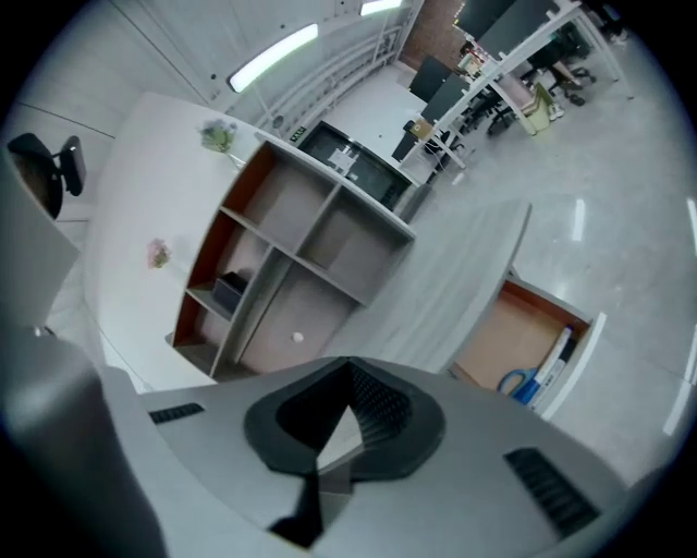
**How distant is the surface at x=205, y=300 from the surface at x=472, y=320? Round it.**
68 centimetres.

**Along the viewing direction, how far away is the surface at x=472, y=320? Round it.**
17 centimetres.

**Can you tell how far the surface at x=205, y=300 is from the camera? Round it.**
44 centimetres.

**How much more distant from the viewpoint is the surface at x=436, y=153 than the surface at x=261, y=243? Round it.**
216 centimetres.

**Answer this for the image: the surface at x=466, y=263 closer to the camera than the surface at x=296, y=334? Reply YES or NO.**
YES.

**How far off is the surface at x=426, y=161 from whoever took this picture? Round it.**
283 centimetres.

